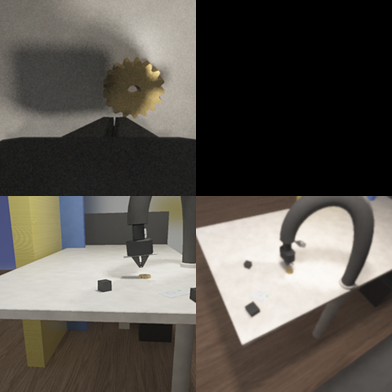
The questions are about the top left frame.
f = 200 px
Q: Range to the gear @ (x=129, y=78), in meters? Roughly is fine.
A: ~0.14 m.
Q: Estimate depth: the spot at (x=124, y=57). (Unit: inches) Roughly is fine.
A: ~6 in.
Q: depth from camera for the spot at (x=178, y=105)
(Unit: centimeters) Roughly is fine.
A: ~16 cm.
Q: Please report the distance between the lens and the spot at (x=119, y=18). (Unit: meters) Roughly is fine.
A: ~0.14 m.
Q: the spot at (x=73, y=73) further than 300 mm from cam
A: No.
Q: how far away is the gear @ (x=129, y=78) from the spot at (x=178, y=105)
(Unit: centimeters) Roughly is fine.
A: ~5 cm.
